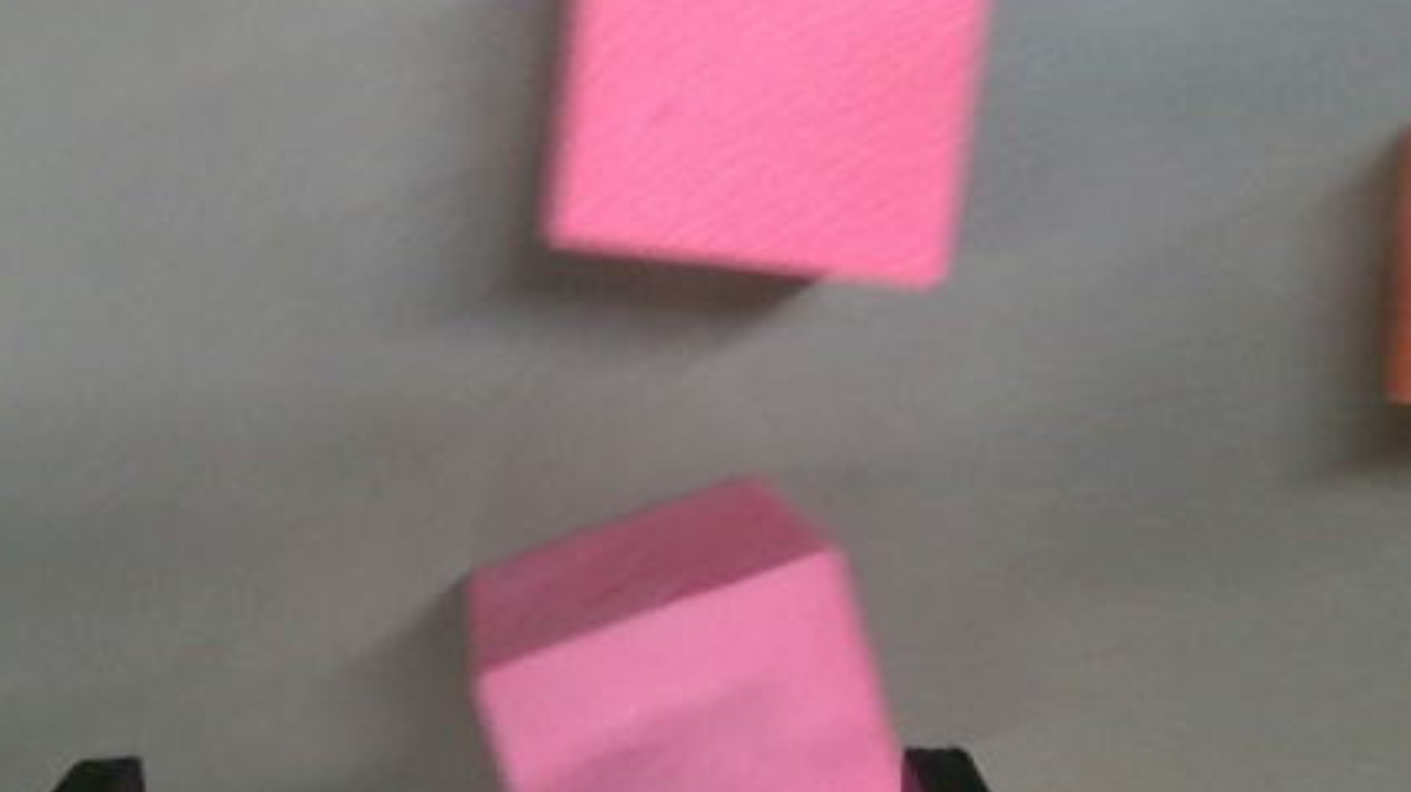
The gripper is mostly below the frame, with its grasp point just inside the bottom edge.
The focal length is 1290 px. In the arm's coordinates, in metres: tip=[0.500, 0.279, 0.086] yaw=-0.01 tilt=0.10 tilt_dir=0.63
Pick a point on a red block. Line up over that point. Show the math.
Red block: at (683, 783)
Where the gripper would land: (522, 692)
Error right in the picture ≈ 0.024 m
Error up in the picture ≈ -0.016 m
Picture right, in the arm's axes = (cos(yaw), sin(yaw)) = (cos(-0.01), sin(-0.01)) = (1.000, -0.010)
Picture up, in the arm's axes = (-sin(yaw), cos(yaw)) = (0.010, 1.000)
Move = error right × picture right + error up × picture up = 0.024 × (1.000, -0.010) + (-0.016) × (0.010, 1.000) = (0.024, -0.016) m
Goal = tip + move = (0.500, 0.279) + (0.024, -0.016) = (0.524, 0.263) m
Length of the move = √(0.024² + (-0.016)²) = 0.029 m
Already lined up (within 0.02 m)? 0.029 ≥ 0.02, so no
